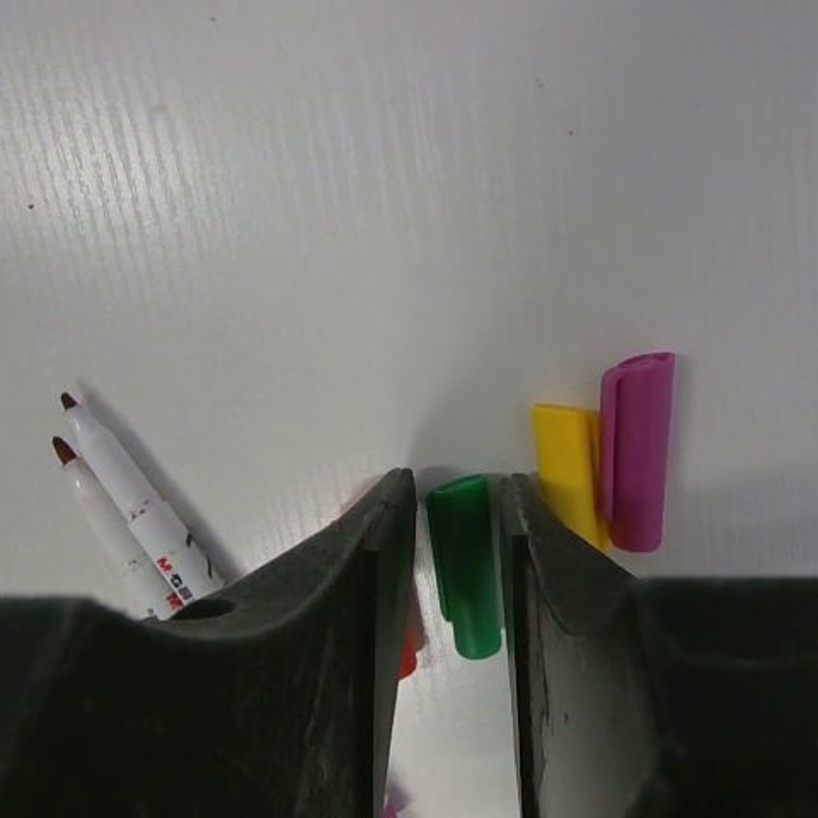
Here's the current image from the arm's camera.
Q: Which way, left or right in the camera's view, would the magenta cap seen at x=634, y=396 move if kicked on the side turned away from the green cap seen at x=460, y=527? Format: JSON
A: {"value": "left"}
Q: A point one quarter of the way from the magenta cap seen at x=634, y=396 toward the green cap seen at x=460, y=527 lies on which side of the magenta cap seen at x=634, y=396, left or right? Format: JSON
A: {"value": "left"}
